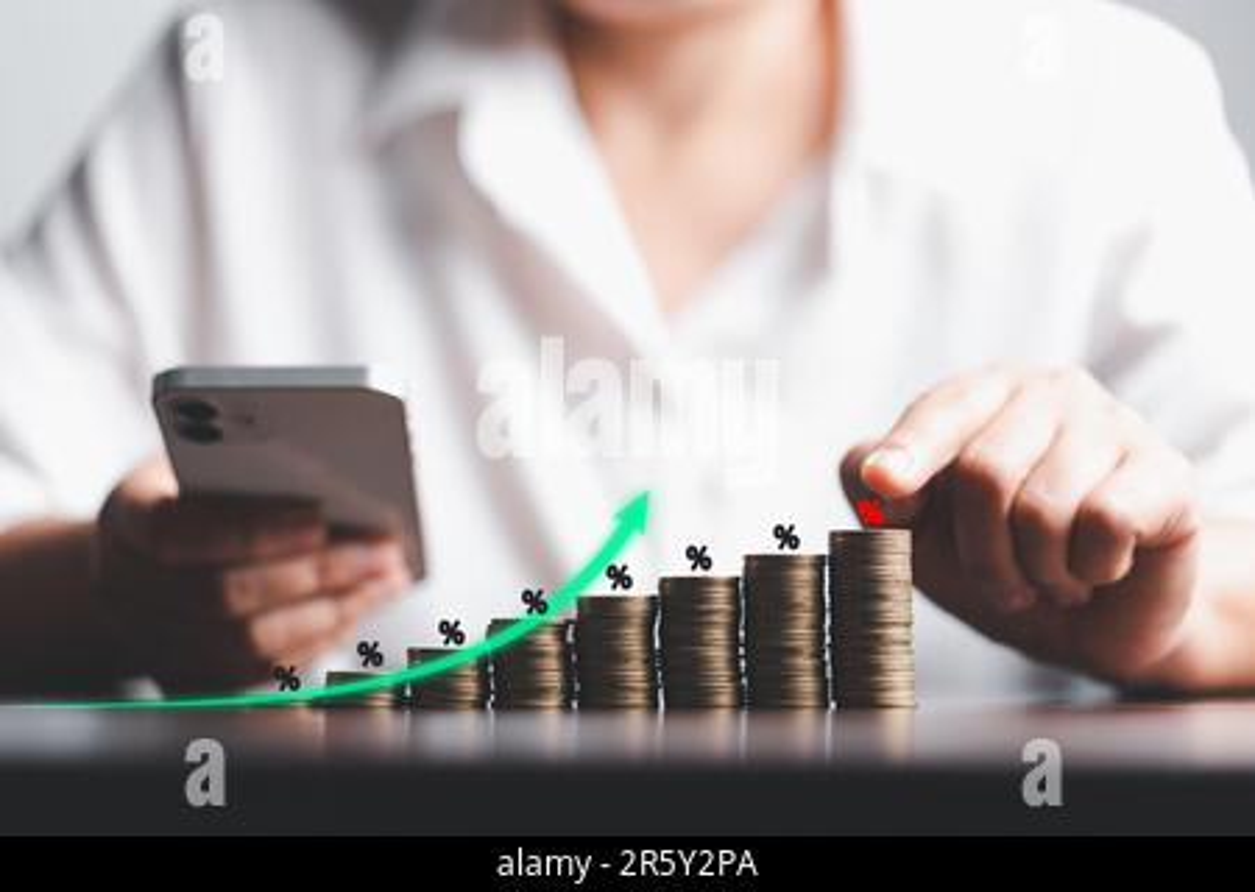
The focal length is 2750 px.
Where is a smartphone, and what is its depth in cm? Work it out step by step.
Position in the image: (297, 444)
Edges: (154, 397), (414, 480)
Span in the image = √((414 - 154)² + (480 - 397)²) = 273 px
True span ≈ 7.8 cm
Distance = focal length × true span / span in the image = 2750 × 7.8 / 273 = 78.6 cm
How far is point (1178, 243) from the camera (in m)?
1.107
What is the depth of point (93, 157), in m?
1.150
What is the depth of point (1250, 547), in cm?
94.3
